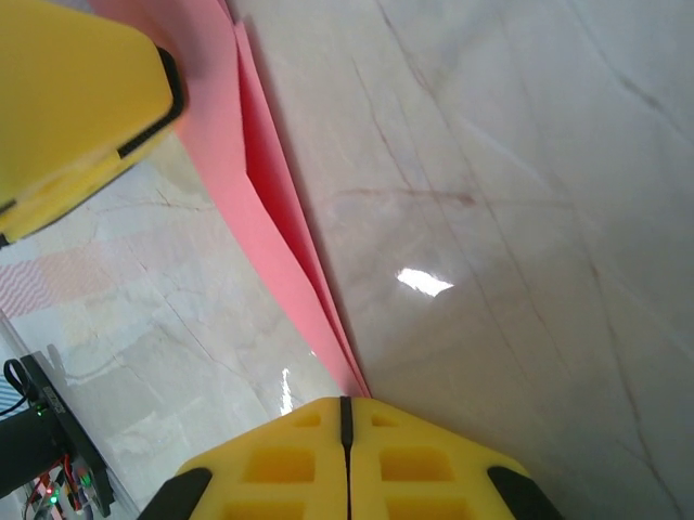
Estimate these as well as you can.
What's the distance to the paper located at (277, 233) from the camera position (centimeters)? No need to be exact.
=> 9
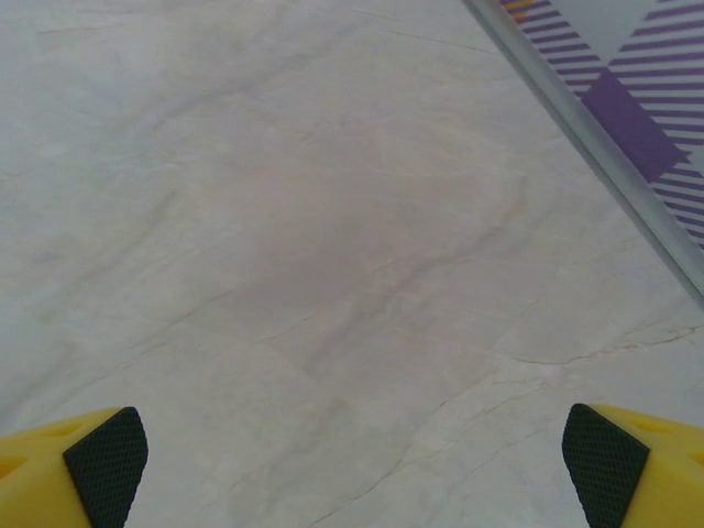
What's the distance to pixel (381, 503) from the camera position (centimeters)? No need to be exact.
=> 20
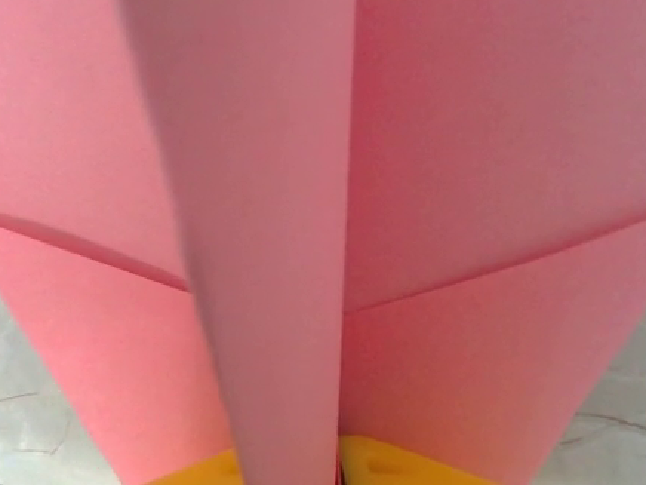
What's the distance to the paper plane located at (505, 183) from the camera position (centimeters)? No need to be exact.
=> 8
